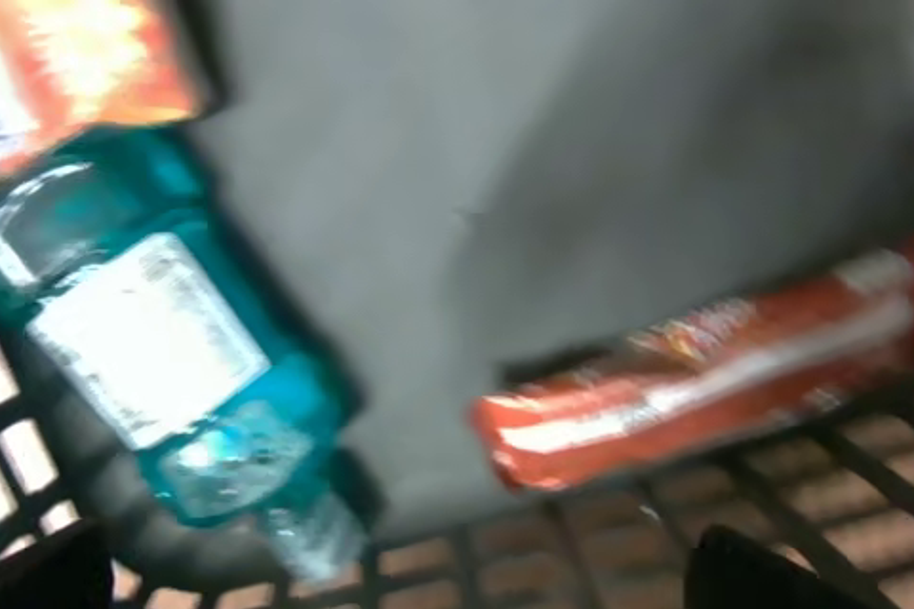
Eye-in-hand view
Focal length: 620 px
1. Across and up/down, how far is the orange packet seen at column 37, row 69 from where the TCP is pointing? (Unit: m) Leave out the unit. Use signs: + is right and down.
(-0.108, -0.065)
2. Give the sideways, vertical and forward/back distances from the fingertips to the bottle seen at column 99, row 265. (Unit: m) Leave out the unit. Count right and down and forward as positive.
(-0.096, -0.006, 0.121)
3. In the direction the fingers point, how far is the orange packet seen at column 37, row 69 ahead of the jaws? (Unit: m) Leave out the unit.
0.134
